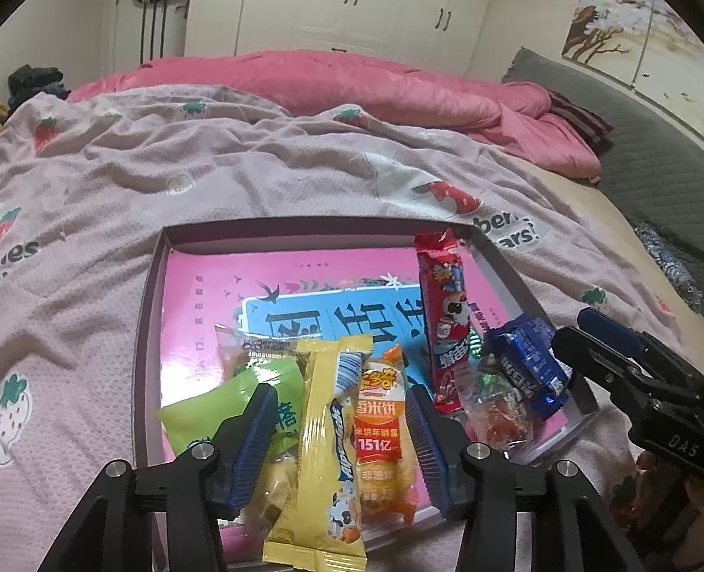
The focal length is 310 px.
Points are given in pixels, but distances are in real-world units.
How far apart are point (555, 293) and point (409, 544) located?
299 mm

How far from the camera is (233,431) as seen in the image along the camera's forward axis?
80mm

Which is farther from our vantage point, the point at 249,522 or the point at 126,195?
the point at 126,195

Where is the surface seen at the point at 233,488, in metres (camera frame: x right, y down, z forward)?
(-0.030, 0.050, 0.061)

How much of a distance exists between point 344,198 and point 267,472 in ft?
0.956

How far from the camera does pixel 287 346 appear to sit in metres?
0.161

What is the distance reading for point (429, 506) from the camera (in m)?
0.135

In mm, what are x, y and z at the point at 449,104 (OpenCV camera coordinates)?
(259, -490, 698)

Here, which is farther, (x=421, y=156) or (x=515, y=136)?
(x=515, y=136)

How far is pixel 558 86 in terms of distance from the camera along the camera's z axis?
122.6cm

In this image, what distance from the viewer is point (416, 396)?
0.104 m

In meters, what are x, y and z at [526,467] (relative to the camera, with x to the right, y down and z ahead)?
(0.051, 0.051, 0.067)

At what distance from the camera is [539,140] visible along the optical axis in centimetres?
89.7

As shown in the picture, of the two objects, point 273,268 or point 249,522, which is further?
point 273,268

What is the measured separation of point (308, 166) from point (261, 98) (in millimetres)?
255

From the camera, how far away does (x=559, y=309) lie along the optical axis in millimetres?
286

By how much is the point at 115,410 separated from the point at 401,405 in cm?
16.4

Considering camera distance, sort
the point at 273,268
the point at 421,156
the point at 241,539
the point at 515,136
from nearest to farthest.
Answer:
the point at 241,539 < the point at 273,268 < the point at 421,156 < the point at 515,136

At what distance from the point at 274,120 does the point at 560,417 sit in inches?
21.76

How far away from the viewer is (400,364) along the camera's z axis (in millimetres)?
170

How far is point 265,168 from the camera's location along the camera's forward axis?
1.073 ft

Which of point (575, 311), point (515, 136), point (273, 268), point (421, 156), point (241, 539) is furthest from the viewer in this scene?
point (515, 136)

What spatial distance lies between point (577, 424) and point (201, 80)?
0.721 meters
